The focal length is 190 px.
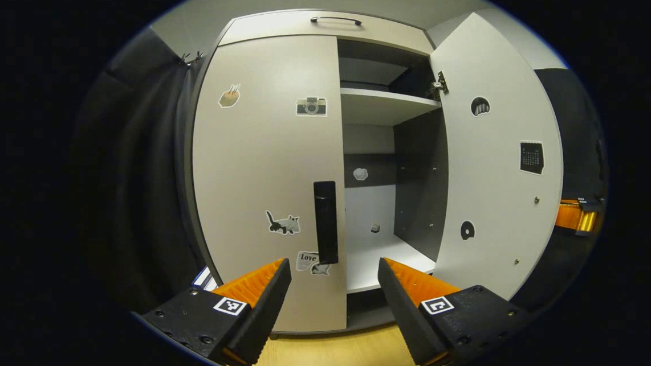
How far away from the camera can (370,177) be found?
0.565m

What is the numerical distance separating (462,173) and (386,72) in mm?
371

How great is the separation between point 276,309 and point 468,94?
1.313ft

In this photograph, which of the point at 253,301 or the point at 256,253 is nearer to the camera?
the point at 253,301

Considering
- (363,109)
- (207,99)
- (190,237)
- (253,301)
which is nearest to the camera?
(253,301)

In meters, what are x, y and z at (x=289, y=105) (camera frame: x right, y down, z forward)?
(-0.056, -0.135, 0.255)

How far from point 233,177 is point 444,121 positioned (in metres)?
0.408

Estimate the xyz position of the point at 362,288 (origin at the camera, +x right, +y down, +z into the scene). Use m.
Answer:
(0.078, 0.262, 0.327)

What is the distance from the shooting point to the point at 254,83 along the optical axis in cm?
24.1

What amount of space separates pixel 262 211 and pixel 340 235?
0.411 feet

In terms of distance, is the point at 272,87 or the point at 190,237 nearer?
the point at 272,87

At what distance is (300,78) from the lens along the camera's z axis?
9.89 inches

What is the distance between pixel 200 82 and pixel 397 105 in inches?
15.89

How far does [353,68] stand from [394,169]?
38.1cm

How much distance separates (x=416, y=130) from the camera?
414 mm

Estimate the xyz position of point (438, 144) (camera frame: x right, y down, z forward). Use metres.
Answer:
(0.246, -0.095, 0.335)

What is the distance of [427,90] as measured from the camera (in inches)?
12.54

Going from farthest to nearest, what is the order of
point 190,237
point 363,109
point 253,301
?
point 190,237 → point 363,109 → point 253,301

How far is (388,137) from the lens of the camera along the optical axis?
0.551 metres

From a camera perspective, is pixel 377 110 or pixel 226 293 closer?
pixel 226 293

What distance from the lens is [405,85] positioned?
40.5cm

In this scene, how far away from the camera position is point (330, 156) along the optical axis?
0.272m

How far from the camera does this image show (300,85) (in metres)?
0.253
